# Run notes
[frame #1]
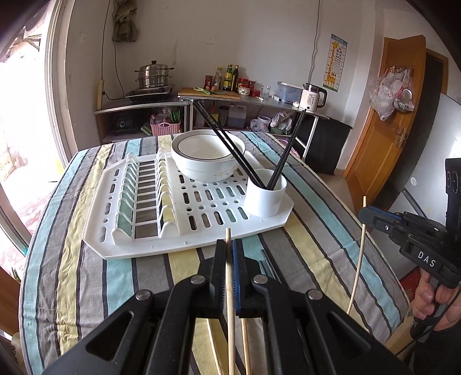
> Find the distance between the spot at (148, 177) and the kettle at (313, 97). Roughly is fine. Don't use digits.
Fifty-two inches
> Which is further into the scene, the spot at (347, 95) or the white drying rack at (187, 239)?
The spot at (347, 95)
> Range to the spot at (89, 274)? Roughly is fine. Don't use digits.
Seven inches
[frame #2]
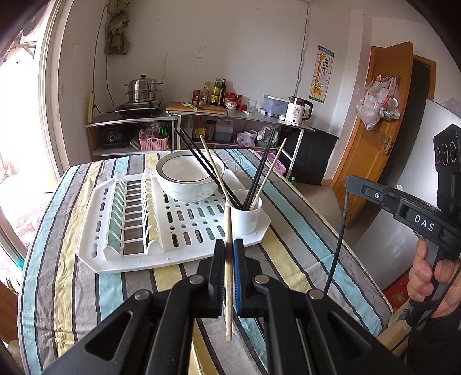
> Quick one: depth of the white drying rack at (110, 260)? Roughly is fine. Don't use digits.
Nine inches
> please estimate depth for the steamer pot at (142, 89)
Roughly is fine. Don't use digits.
Forty inches
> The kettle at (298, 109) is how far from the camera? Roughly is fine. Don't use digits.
Forty-seven inches
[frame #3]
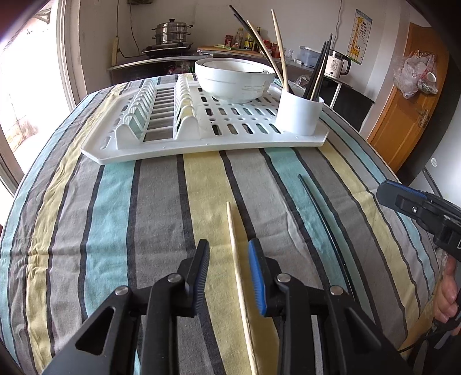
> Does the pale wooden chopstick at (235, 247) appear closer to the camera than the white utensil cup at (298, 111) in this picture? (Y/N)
Y
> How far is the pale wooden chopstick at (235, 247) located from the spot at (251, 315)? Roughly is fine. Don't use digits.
Two inches
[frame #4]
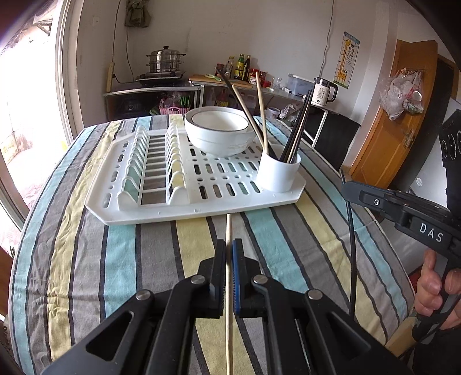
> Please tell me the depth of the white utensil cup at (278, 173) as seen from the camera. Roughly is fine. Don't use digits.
Eleven inches
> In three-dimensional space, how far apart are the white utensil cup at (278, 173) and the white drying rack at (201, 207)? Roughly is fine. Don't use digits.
Five inches
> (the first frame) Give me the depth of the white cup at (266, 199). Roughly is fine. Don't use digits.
Eleven inches
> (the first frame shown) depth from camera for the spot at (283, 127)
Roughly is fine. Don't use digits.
Sixty-one inches
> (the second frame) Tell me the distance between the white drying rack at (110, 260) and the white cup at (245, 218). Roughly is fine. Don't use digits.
Ten inches
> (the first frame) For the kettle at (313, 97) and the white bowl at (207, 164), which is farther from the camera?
The kettle
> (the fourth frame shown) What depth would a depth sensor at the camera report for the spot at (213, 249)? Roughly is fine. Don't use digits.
Nine inches
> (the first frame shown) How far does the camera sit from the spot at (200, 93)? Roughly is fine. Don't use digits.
Forty-two inches
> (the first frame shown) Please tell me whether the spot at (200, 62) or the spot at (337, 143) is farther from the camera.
The spot at (337, 143)
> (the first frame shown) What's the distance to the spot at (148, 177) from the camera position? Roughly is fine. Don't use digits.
Fourteen inches
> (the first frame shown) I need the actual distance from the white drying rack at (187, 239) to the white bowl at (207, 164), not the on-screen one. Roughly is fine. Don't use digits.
Five inches
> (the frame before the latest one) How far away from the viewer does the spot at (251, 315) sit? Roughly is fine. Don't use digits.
Four inches
